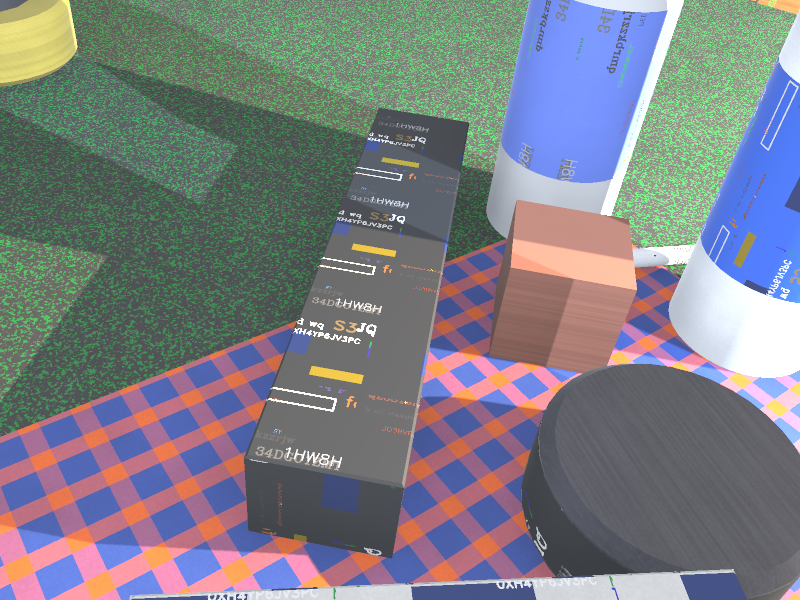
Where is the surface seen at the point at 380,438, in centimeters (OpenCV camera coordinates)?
(-0.6, 4.0, 21.8)

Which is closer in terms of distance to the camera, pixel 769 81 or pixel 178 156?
pixel 769 81

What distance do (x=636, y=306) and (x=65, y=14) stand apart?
1.183 ft

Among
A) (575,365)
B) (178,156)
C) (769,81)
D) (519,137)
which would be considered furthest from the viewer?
(178,156)

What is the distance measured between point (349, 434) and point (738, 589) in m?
0.106

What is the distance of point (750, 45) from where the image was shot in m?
0.593

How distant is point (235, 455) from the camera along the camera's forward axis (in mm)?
255

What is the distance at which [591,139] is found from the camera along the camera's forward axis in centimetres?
31.8

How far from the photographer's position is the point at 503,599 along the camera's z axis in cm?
15.3

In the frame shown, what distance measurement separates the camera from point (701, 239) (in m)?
0.307

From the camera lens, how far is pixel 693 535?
8.16 inches

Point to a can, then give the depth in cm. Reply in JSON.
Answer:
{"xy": [663, 481], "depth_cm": 22.0}

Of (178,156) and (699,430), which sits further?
(178,156)

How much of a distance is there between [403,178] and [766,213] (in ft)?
0.464

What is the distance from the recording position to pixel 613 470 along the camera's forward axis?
0.221 meters

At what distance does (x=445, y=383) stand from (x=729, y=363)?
0.118 meters

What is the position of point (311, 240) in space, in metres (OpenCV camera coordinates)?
(-0.041, -0.027, 0.350)

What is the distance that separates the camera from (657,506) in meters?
0.213
